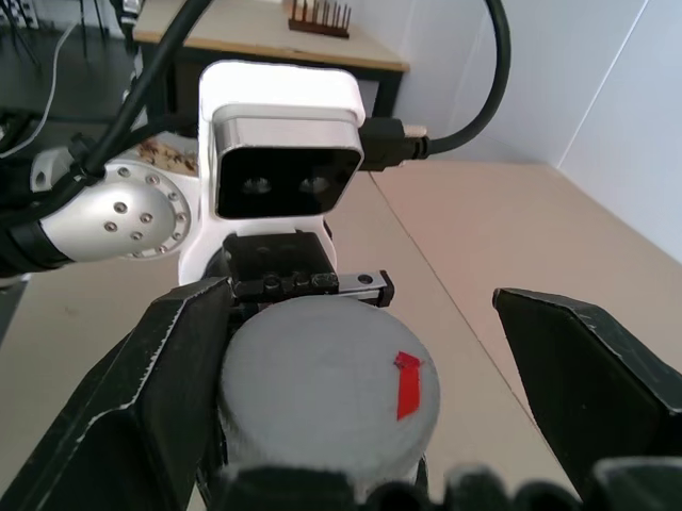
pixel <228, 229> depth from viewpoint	6.0 in
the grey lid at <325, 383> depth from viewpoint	3.3 in
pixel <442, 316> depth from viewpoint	17.1 in
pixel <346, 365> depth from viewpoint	3.5 in
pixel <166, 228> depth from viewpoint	8.4 in
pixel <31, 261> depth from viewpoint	8.2 in
